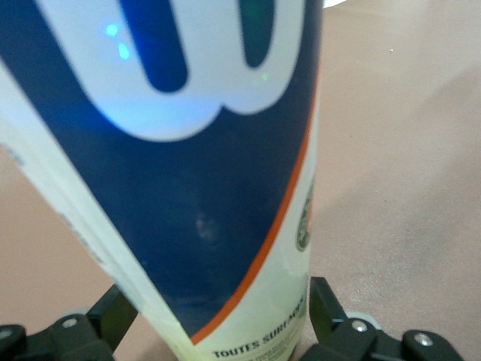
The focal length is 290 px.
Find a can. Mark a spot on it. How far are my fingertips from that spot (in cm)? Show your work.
Where the fingertips would meet: at (224, 293), depth ≈ 16.4 cm
Can: at (159, 119), depth ≈ 4.2 cm
Forward = object depth - fingertip depth = 4.2 - 16.4 = -12.2 cm
Right of the fingertips ≈ -0.2 cm
Down from the fingertips ≈ -7.1 cm
Distance = sqrt(forward^2 + right^2 + down^2) = sqrt((-12.2)^2 + (-0.2)^2 + (-7.1)^2) = 14.1 cm
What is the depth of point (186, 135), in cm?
4.4
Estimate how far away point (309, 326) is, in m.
0.17
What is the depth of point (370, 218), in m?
0.22
